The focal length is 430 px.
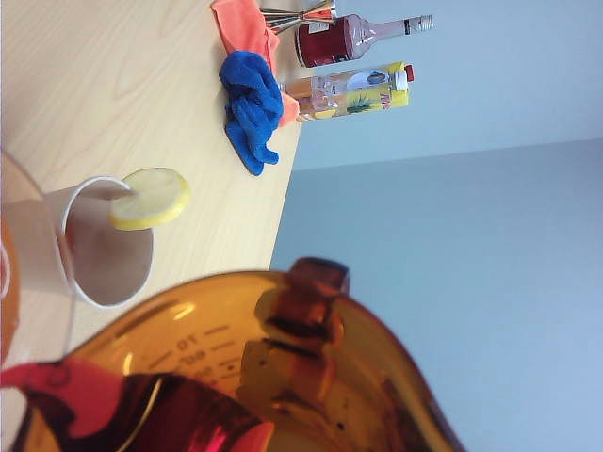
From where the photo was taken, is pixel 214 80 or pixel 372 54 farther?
pixel 372 54

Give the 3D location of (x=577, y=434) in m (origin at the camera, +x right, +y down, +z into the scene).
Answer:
(0.886, 0.689, 1.401)

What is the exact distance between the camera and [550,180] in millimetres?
2073

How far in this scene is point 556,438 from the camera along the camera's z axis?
1.411m

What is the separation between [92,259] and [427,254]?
183.0cm

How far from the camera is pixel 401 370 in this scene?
0.069m

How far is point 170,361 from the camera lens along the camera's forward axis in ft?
0.254

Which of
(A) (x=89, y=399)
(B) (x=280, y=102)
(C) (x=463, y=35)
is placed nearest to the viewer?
(A) (x=89, y=399)

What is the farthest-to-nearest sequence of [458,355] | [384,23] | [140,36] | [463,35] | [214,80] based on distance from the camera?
[463,35]
[458,355]
[384,23]
[214,80]
[140,36]

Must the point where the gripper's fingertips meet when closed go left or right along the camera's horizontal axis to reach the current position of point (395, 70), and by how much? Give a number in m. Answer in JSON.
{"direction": "right", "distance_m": 0.168}

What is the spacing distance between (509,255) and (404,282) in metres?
0.463

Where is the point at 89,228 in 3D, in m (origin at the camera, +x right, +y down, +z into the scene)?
(-0.146, 0.002, 0.289)

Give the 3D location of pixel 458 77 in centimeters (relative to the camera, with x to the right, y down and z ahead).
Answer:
(69.3, -67.3, 197.0)

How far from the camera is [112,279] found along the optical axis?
0.277 m

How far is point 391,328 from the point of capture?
178.8 centimetres

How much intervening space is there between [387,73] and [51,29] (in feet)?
1.890

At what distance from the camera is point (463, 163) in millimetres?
2296

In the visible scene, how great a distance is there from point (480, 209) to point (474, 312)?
556 mm

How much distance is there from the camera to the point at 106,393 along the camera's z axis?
6.8 centimetres

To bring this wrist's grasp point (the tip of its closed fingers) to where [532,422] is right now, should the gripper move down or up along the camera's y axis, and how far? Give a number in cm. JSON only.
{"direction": "down", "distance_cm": 63.3}

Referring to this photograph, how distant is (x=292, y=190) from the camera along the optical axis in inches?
98.41

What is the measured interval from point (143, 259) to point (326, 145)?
86.28 inches

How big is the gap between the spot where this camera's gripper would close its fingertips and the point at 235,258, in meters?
0.516

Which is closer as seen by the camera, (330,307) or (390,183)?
(330,307)

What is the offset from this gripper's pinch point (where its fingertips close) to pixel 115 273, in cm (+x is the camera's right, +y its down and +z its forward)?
(-11.6, -0.5, 18.4)

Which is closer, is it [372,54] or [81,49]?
[81,49]

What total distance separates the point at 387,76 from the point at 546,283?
4.504 feet
